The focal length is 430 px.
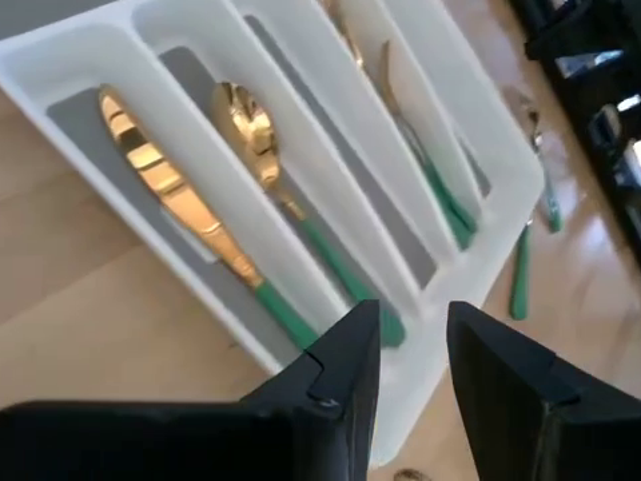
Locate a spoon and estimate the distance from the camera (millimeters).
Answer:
[265,148], 261 millimeters

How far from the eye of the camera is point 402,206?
333 mm

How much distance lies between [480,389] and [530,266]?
1.300 ft

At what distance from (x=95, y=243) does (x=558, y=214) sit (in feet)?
1.489

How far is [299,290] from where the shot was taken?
265mm

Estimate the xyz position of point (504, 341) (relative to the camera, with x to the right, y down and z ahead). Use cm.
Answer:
(3.3, 1.8, 7.6)

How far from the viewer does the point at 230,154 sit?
0.228 metres

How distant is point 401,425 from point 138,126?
21.8 centimetres

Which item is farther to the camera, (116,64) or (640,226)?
(640,226)

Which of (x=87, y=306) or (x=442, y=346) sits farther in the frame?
(x=442, y=346)

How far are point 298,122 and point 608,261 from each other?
0.467 meters

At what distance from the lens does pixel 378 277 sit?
31.0 cm

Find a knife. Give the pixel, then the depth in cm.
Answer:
(171, 194), 23.9 cm

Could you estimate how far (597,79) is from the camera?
489 mm

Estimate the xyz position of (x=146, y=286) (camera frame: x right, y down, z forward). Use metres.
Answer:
(-0.091, 0.024, 0.236)

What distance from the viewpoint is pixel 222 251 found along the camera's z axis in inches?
9.83

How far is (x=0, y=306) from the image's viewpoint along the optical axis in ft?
0.667

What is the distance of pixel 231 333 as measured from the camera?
244 mm

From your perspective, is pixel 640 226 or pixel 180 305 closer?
pixel 180 305
